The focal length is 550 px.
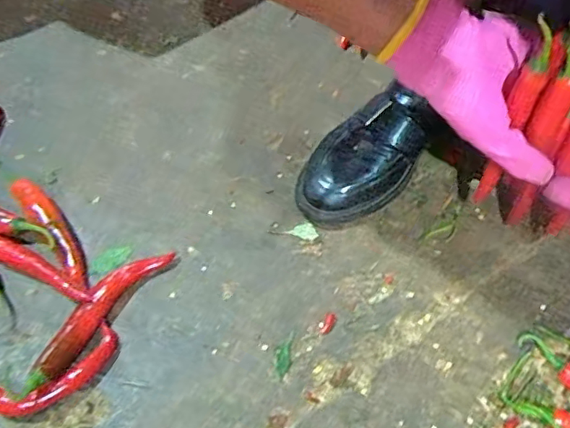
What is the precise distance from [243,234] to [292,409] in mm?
166

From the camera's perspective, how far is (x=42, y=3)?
770 millimetres

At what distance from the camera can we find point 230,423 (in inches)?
15.93

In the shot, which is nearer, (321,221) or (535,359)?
(535,359)

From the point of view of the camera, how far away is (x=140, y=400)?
0.42 metres

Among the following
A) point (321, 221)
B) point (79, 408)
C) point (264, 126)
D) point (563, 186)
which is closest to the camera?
point (563, 186)

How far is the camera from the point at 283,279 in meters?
0.47

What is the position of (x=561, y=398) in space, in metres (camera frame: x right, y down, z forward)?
(0.203, 0.135, 0.388)

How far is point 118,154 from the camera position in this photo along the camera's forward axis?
0.58m

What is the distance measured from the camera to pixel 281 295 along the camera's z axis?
0.46 m

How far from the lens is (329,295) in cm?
45.5

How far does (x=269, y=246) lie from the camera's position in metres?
0.49

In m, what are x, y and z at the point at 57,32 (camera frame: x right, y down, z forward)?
(-0.293, -0.235, 0.727)

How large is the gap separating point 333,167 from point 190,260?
0.15 meters

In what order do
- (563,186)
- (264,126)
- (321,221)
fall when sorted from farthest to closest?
(264,126) > (321,221) > (563,186)

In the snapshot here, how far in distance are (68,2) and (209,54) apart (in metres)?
0.25

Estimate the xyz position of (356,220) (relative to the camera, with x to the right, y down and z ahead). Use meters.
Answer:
(0.065, 0.006, 0.494)

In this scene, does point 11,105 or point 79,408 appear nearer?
point 79,408

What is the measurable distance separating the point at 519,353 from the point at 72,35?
2.093ft

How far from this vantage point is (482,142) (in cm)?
36.7

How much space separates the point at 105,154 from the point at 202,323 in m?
0.23

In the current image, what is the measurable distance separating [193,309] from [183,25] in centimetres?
39.9
